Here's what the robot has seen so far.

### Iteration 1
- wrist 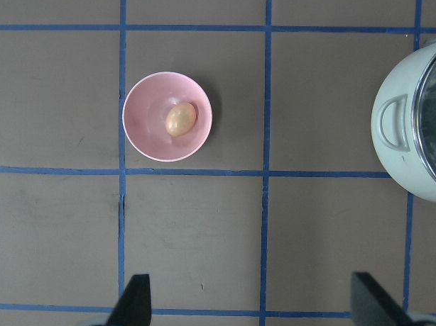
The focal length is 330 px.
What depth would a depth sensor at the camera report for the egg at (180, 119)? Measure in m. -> 0.512
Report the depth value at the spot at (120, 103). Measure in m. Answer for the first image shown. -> 0.547

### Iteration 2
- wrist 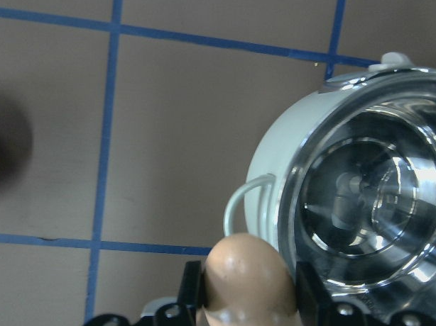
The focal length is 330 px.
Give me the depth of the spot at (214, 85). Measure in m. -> 0.368
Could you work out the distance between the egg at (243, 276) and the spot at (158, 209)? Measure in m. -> 0.247
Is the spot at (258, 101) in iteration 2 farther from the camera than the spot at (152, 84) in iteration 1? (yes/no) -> no
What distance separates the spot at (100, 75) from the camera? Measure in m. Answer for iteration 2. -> 0.357
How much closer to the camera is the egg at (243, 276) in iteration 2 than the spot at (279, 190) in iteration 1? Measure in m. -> 0.397
